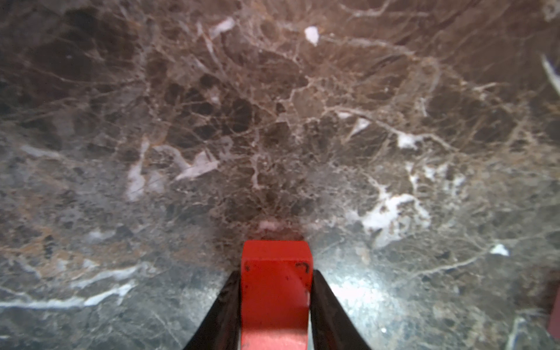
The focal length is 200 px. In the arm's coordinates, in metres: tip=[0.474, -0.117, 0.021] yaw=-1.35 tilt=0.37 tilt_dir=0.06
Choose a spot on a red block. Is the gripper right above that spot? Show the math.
Red block: at (276, 288)
Spot straight below the gripper: (275, 280)
Offset right in the image ≈ 0.000 m
Offset up in the image ≈ 0.006 m (measured in the arm's xy plane; from this camera angle, the point appears below the landing spot)
Image right, in the arm's axes = (cos(yaw), sin(yaw)) = (cos(-1.35), sin(-1.35)) = (0.219, -0.976)
Image up, in the arm's axes = (-sin(yaw), cos(yaw)) = (0.976, 0.219)
Move = offset right × image right + offset up × image up = 0.000 × (0.219, -0.976) + 0.006 × (0.976, 0.219) = (0.006, 0.001) m
Target = tip + move = (0.474, -0.117) + (0.006, 0.001) = (0.480, -0.116) m
Length of the move = √(0.006² + 0.001²) = 0.006 m
Lined up (within 0.02 m)? 0.006 < 0.02, so yes
